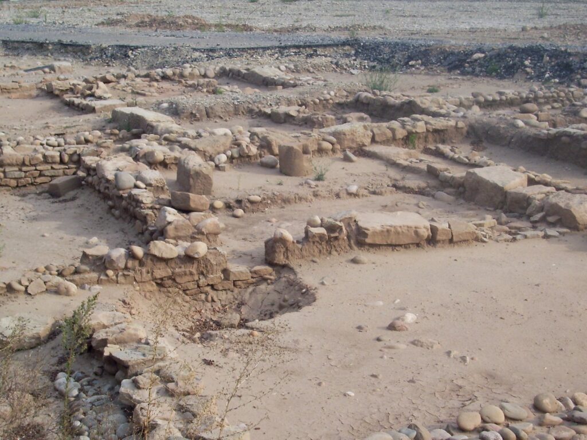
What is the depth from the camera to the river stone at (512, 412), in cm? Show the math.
Edge pixels: (499, 406), (528, 412)
Real size parallel to the image plane ~ 22.2 cm
Apparent size = sqrt((528 - 499)**2 + (412 - 406)**2) = 30 px
Focal length ~ 1050 px
Depth = focal length * real size / apparent size = 1050 * 22.2 / 30 = 777.0 cm
